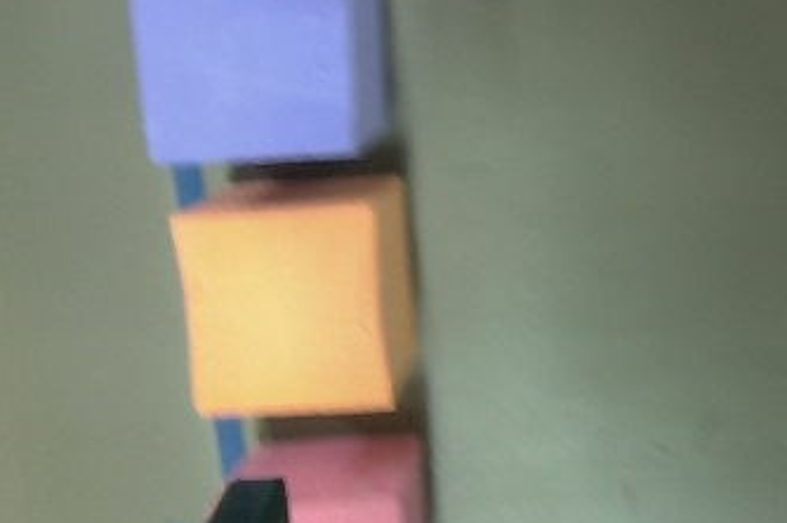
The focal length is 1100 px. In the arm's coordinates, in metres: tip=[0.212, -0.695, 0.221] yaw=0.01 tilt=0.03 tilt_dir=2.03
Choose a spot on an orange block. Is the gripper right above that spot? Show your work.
Orange block: at (295, 267)
Where the gripper would land: (598, 224)
Error right in the image ≈ -0.089 m
Error up in the image ≈ -0.001 m
Image right, in the arm's axes = (cos(yaw), sin(yaw)) = (cos(0.01), sin(0.01)) = (1.000, 0.010)
Image up, in the arm's axes = (-sin(yaw), cos(yaw)) = (-0.010, 1.000)
Move = error right × image right + error up × image up = -0.089 × (1.000, 0.010) + (-0.001) × (-0.010, 1.000) = (-0.089, -0.002) m
Goal = tip + move = (0.212, -0.695) + (-0.089, -0.002) = (0.123, -0.697) m
Distance to move = √((-0.089)² + (-0.002)²) = 0.089 m
Lined up (within 0.02 m)? 0.089 ≥ 0.02, so no
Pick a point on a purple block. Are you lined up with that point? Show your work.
Purple block: at (258, 31)
Where the gripper would land: (598, 224)
Error right in the image ≈ -0.094 m
Error up in the image ≈ 0.067 m
Image right, in the arm's axes = (cos(yaw), sin(yaw)) = (cos(0.01), sin(0.01)) = (1.000, 0.010)
Image up, in the arm's axes = (-sin(yaw), cos(yaw)) = (-0.010, 1.000)
Move = error right × image right + error up × image up = -0.094 × (1.000, 0.010) + 0.067 × (-0.010, 1.000) = (-0.095, 0.066) m
Goal = tip + move = (0.212, -0.695) + (-0.095, 0.066) = (0.117, -0.629) m
Distance to move = √((-0.095)² + 0.066²) = 0.116 m
Lined up (within 0.02 m)? 0.116 ≥ 0.02, so no
